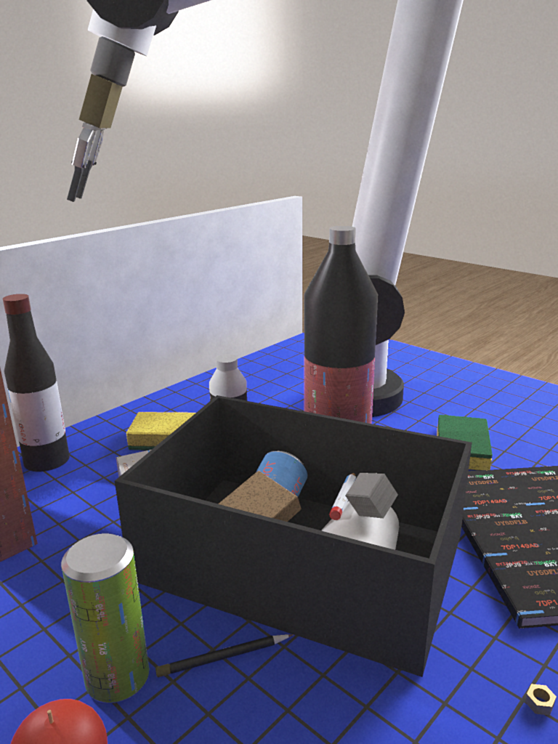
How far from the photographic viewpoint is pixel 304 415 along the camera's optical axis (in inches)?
27.95

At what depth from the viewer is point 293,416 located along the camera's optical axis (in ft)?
2.352

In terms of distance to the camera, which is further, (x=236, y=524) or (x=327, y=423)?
(x=327, y=423)

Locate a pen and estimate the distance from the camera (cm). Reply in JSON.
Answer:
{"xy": [219, 654], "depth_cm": 54.1}

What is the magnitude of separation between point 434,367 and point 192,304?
0.462 m

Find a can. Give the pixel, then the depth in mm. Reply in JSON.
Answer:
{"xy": [107, 616], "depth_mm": 468}

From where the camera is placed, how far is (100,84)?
80.4cm

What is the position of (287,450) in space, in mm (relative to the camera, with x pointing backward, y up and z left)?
(-739, -93, -10)

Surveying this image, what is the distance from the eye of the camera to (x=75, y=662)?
0.545 meters

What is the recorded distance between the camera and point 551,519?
2.289 feet

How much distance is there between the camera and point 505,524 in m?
0.690

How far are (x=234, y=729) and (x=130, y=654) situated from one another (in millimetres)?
99

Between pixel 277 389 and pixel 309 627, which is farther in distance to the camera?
pixel 277 389

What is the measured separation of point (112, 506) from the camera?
753 mm

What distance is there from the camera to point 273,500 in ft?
1.990

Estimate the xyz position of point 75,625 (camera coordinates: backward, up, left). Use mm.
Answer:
(-480, -196, 157)

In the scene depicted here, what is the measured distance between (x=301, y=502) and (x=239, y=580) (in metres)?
0.193

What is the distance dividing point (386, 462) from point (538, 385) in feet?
1.592

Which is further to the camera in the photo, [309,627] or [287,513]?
[287,513]
